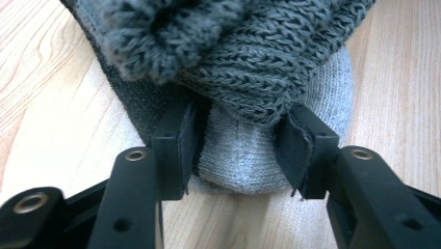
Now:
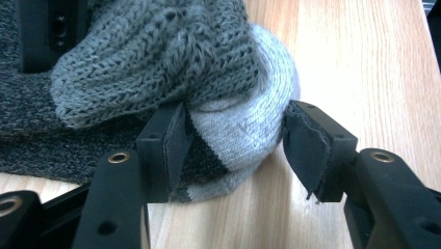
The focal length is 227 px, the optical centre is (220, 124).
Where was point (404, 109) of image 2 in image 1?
out of view
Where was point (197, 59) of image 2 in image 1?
moved
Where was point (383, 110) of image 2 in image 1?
out of view
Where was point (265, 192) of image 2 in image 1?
hidden
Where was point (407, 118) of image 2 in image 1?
out of view
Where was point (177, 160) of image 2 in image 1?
on the gripper
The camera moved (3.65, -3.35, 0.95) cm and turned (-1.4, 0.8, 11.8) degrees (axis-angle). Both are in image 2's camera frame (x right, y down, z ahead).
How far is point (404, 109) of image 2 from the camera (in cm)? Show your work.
Same point in image 1: out of view, so can't triangulate
Depth ≈ 12.3 cm
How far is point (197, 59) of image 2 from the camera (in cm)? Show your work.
Same point in image 1: it moved, so can't triangulate
Depth ≈ 8.8 cm
